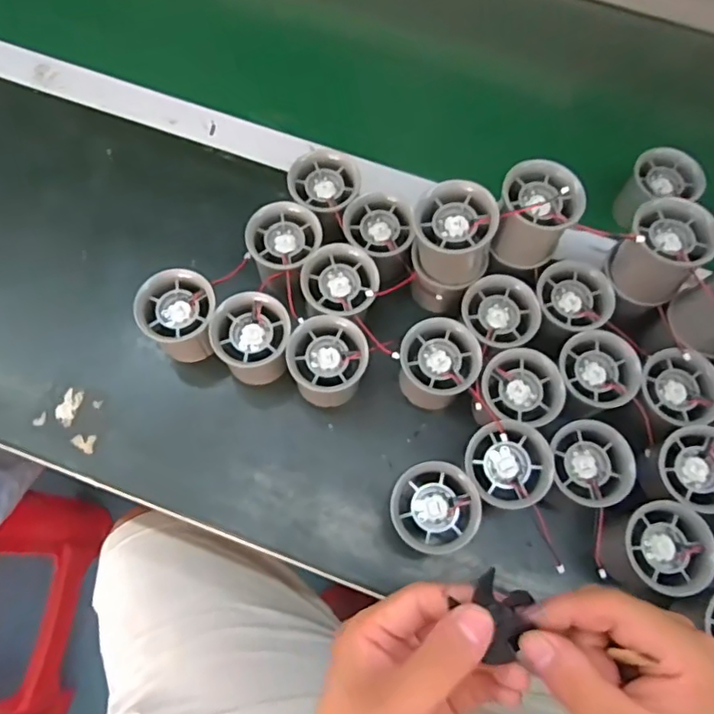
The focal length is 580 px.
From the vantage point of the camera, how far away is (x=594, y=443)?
39.6 cm

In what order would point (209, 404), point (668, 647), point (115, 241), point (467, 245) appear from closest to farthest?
point (668, 647), point (467, 245), point (209, 404), point (115, 241)

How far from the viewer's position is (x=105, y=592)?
582 millimetres

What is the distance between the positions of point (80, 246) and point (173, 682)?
378mm

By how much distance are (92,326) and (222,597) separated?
276 millimetres

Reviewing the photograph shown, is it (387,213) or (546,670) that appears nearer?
(546,670)

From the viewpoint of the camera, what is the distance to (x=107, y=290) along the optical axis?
1.548ft

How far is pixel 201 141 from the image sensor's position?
0.52m

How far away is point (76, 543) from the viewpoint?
3.156ft

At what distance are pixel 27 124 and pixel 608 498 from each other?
57.0 centimetres

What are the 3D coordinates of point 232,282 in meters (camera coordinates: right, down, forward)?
(-0.100, -0.060, 0.468)

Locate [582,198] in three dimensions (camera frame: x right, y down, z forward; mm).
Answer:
(154, -108, 396)

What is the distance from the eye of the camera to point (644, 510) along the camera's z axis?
376mm

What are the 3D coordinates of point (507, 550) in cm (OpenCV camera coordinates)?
(10.7, 13.8, 41.4)

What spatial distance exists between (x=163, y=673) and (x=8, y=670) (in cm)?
69.8

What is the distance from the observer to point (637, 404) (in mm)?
405

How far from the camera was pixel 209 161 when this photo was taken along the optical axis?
51.7 centimetres

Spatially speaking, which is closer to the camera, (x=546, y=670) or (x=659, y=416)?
(x=546, y=670)

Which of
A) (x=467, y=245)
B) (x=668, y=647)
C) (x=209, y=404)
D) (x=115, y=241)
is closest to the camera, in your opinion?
(x=668, y=647)

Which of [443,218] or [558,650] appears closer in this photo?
[558,650]

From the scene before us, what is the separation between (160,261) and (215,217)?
61 millimetres

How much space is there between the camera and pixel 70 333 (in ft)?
1.50

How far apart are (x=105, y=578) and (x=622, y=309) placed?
54.4 centimetres
